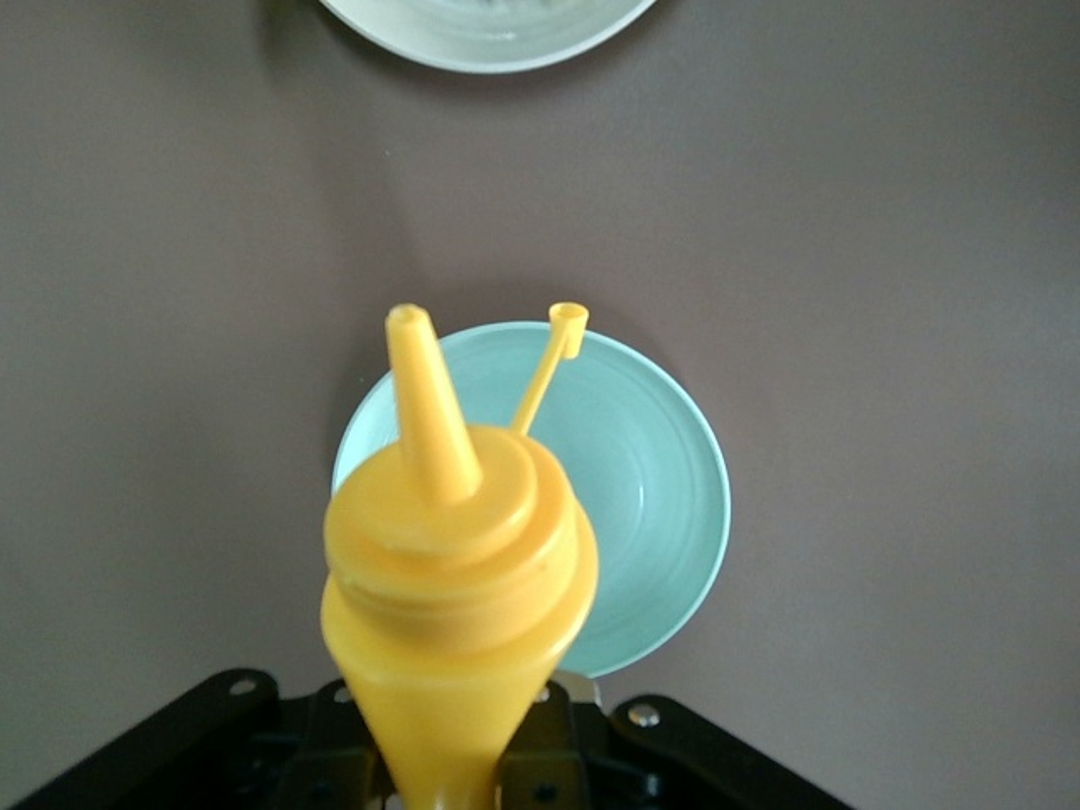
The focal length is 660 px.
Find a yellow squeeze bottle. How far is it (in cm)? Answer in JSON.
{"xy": [449, 584], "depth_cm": 8.9}
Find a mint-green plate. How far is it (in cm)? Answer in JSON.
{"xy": [652, 507], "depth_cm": 34.1}
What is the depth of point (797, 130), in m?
0.29
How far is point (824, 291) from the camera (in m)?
0.32
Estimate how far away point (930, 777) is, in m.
0.40
